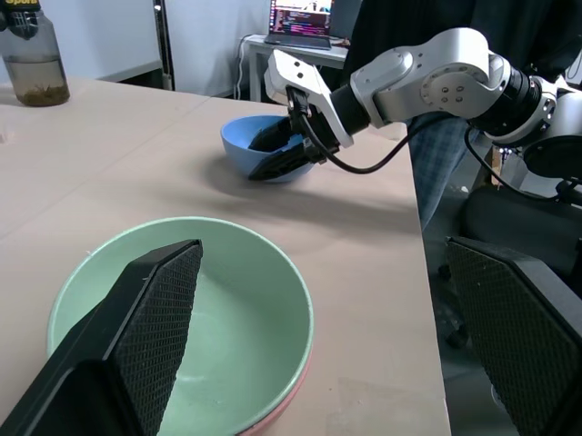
A string stretched from point <284, 421> to point <151, 241> would measure 14.2 cm.
A string stretched from point <345, 400> to point <134, 276> would measure 19.7 cm.
A string stretched from point <485, 294> to point <200, 247> would measure 7.5 cm.
Point <284, 421> lies at roughly 21.3 cm from the camera.
Point <151, 241> sits 24.1 cm from the camera.
The z-distance from the camera to point <485, 294> is 8.2 cm.
